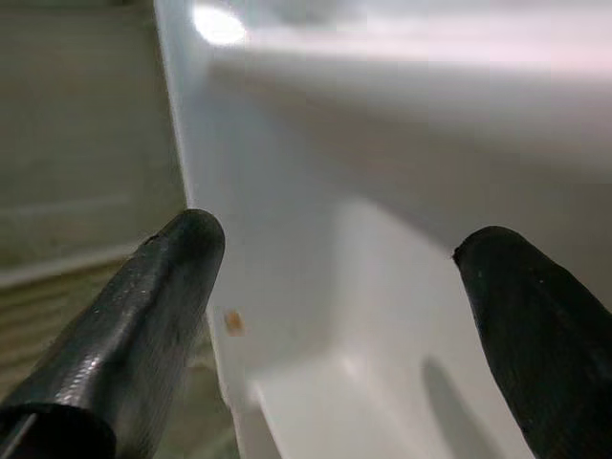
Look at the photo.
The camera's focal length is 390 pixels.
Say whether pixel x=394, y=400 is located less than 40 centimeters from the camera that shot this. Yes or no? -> yes
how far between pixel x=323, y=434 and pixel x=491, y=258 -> 170 millimeters
